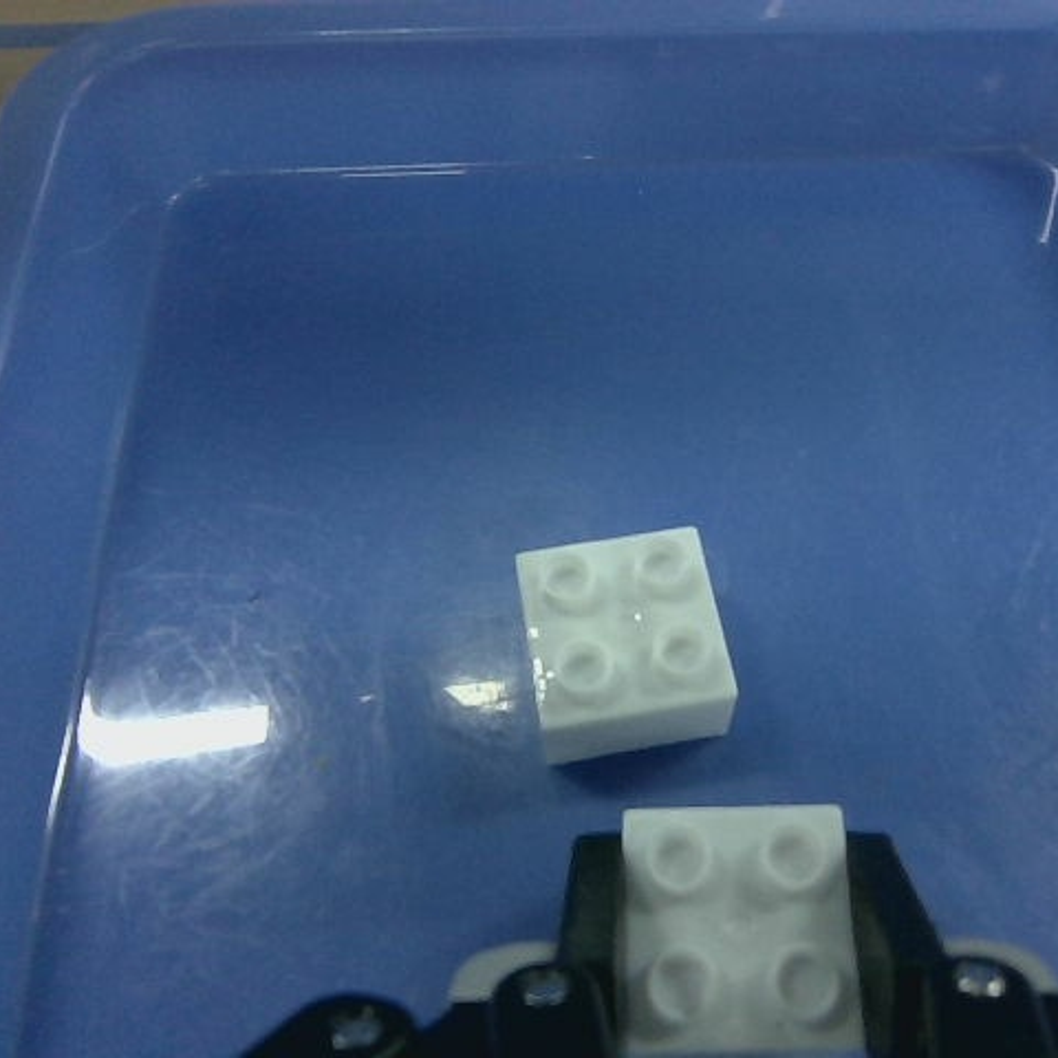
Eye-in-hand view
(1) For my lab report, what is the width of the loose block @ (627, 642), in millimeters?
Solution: About 31 millimeters.
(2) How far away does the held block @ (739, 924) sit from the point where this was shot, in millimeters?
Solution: About 139 millimeters.
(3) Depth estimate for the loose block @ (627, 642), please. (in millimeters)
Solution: About 165 millimeters.
